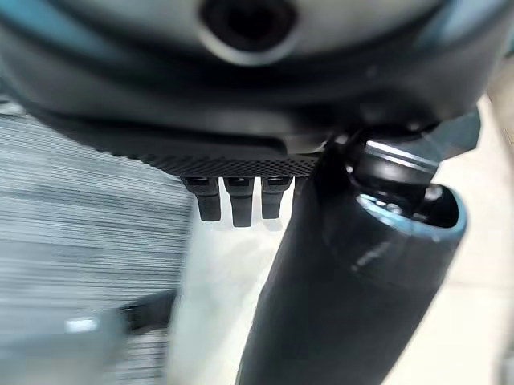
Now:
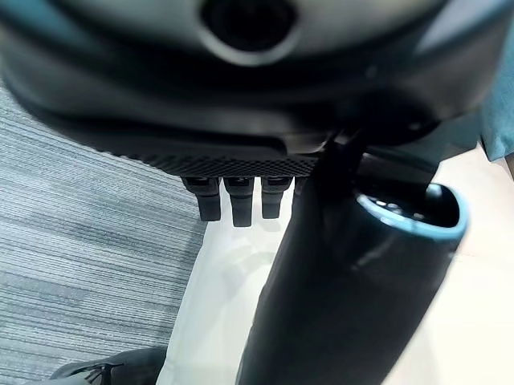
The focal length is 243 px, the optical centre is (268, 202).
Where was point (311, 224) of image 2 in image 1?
on the gripper
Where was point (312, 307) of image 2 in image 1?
on the gripper
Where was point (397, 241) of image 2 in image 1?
on the gripper
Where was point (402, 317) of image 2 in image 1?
on the gripper
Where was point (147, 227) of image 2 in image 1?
[149, 184]
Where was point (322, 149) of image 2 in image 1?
on the gripper
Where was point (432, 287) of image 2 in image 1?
on the gripper
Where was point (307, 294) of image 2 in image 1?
on the gripper
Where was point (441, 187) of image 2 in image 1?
on the gripper
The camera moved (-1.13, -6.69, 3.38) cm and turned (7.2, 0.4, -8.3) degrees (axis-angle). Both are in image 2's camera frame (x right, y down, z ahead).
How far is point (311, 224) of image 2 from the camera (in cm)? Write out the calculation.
Match in image 1: it moves with the camera, so can't triangulate
Depth by eye: about 7.1 cm
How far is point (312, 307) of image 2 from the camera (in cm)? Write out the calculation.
Match in image 1: it moves with the camera, so can't triangulate
Depth by eye: about 7.2 cm
